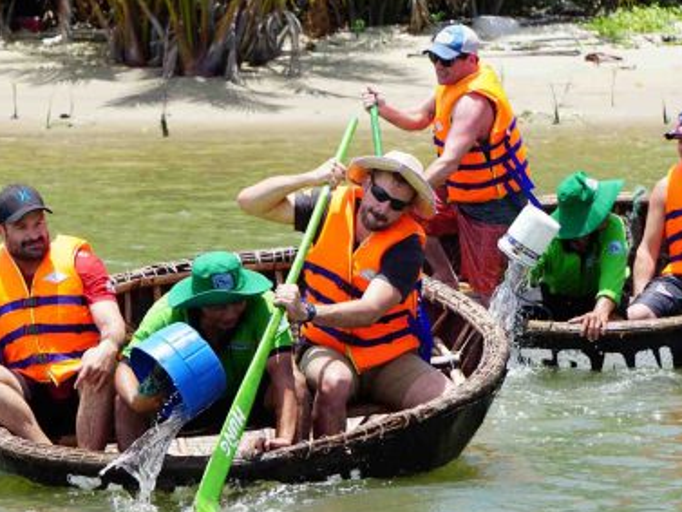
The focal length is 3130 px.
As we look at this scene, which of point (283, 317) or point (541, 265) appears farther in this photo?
point (541, 265)

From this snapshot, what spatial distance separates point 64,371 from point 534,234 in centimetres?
275

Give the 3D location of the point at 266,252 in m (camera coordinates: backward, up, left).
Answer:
(-13.49, 0.02, 0.32)

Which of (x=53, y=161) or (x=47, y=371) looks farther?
(x=53, y=161)

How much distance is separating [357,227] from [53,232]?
9.84 meters

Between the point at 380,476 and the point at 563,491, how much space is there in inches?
27.3

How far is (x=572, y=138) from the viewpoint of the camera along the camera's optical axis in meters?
29.5

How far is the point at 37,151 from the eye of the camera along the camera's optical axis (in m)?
28.3

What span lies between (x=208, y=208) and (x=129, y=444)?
11780mm

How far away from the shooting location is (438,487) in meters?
11.4

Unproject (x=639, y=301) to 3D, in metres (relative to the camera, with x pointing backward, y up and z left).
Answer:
(-14.81, -0.21, -1.41)

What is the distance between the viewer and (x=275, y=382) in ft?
36.6

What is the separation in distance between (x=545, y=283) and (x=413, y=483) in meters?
3.93

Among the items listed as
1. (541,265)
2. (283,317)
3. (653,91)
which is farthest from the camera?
(653,91)

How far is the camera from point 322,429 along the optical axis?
1126 cm

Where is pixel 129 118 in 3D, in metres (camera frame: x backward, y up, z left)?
(-31.29, 1.37, 2.11)

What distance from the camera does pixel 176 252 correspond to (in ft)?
64.2

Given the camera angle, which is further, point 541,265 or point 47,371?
point 541,265

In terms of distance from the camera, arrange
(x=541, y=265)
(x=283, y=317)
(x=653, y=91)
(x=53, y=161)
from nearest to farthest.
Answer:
1. (x=283, y=317)
2. (x=541, y=265)
3. (x=53, y=161)
4. (x=653, y=91)

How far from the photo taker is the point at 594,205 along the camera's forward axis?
14.5 m

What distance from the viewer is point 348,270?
1145cm

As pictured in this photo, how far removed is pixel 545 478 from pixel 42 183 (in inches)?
540

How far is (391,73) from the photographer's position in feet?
109
